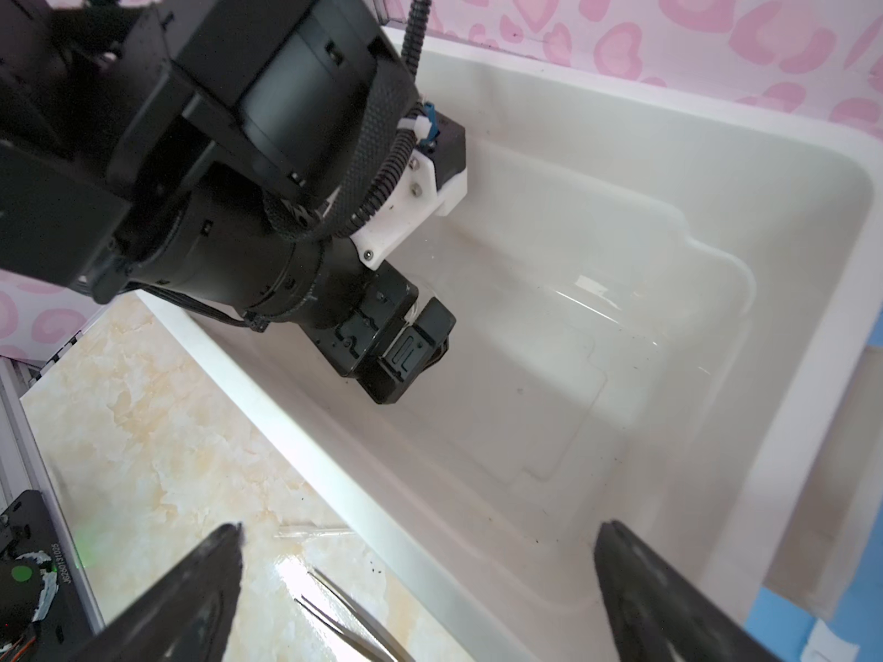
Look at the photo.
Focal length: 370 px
Shifting the gripper to the camera's right: is that moving closer to the thin dropper at (311, 530)?
no
Should someone who says the thin dropper at (311, 530) appears right of the gripper in the wrist camera view be corrected?
yes
